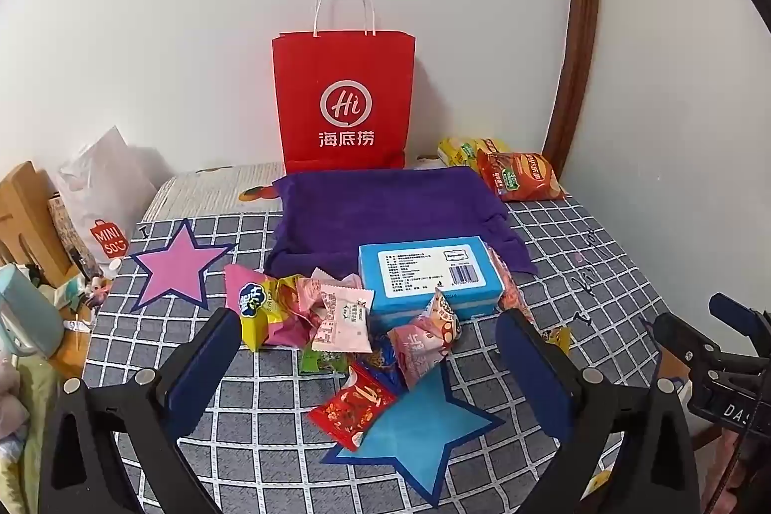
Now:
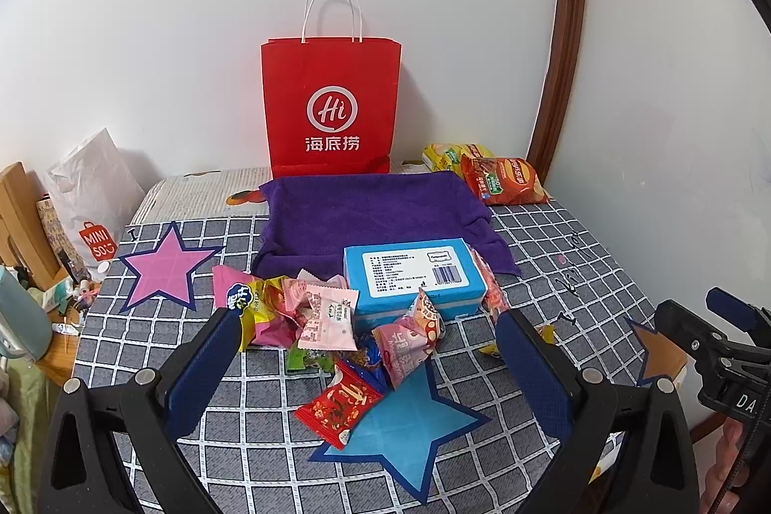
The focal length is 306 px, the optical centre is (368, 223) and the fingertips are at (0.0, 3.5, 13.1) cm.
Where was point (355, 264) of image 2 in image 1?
[370, 263]
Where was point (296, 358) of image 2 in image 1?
[309, 359]
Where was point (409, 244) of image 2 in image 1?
[425, 242]
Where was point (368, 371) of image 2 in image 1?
[382, 372]
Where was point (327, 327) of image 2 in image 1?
[342, 329]
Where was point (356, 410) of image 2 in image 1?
[370, 412]
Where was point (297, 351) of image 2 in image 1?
[311, 353]
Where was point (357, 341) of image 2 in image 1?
[372, 342]
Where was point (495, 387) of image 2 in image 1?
[510, 389]
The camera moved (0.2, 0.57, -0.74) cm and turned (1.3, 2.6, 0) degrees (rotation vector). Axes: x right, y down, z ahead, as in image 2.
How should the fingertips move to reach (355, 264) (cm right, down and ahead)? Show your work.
Match in image 1: (370, 263)
Lens distortion: small
Without the rotation = (370, 263) rotated by (-1.3, -2.6, 0) degrees = (356, 270)
Shift in y = 270 - 264 = 6 px, too small to triangulate
Depth: about 34.3 cm
Right of the camera = (x - centre x) * depth / focal length = (355 - 368) * 34.3 / 306 = -1.5 cm
Down from the camera = (y - centre y) * depth / focal length = (264 - 223) * 34.3 / 306 = 4.6 cm
Offset = (right, down, depth) - fingertips = (-1.5, 4.6, 34.3) - (0.0, 3.5, 13.1) = (-1.5, 1.1, 21.2) cm
Would the fingertips close on that exact spot? no
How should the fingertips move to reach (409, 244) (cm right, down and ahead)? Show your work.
Match in image 1: (425, 242)
Lens distortion: small
Without the rotation = (425, 242) rotated by (-1.3, -2.6, 0) degrees = (411, 249)
Shift in y = 249 - 244 = 5 px, too small to triangulate
Depth: about 37.5 cm
Right of the camera = (x - centre x) * depth / focal length = (409 - 368) * 37.5 / 306 = 5.0 cm
Down from the camera = (y - centre y) * depth / focal length = (244 - 223) * 37.5 / 306 = 2.6 cm
Offset = (right, down, depth) - fingertips = (5.0, 2.6, 37.5) - (0.0, 3.5, 13.1) = (5.0, -0.9, 24.4) cm
Would the fingertips close on that exact spot? no
